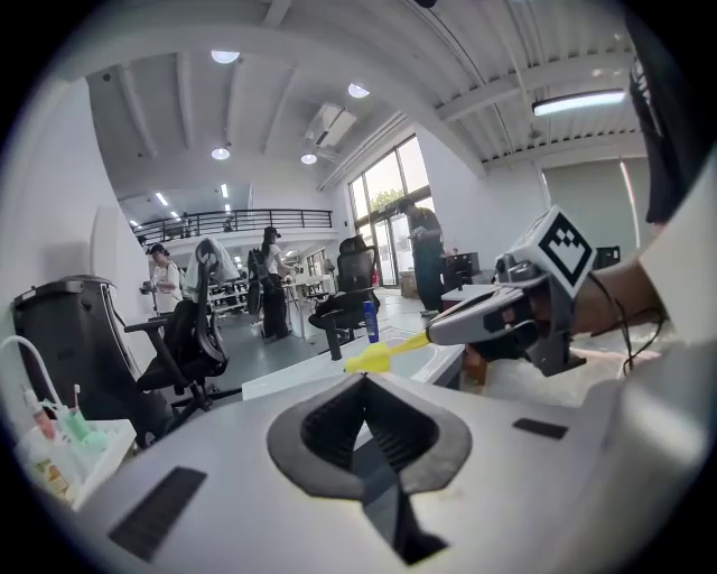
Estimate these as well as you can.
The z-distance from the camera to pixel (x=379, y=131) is 344.2 centimeters.
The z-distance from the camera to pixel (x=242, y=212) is 458.7 centimeters.
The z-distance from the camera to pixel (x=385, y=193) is 464.3 centimeters.
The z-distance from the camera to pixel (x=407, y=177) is 401.5 centimeters.
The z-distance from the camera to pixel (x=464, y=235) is 308.6 centimeters.
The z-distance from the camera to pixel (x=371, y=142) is 388.5 centimeters.
